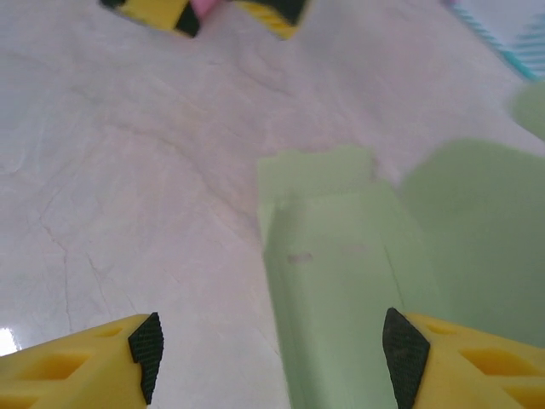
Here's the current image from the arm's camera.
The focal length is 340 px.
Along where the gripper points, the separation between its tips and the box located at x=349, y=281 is 0.138 m.
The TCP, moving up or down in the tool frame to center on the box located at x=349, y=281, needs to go 0.094 m down.
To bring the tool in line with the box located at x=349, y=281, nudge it right.
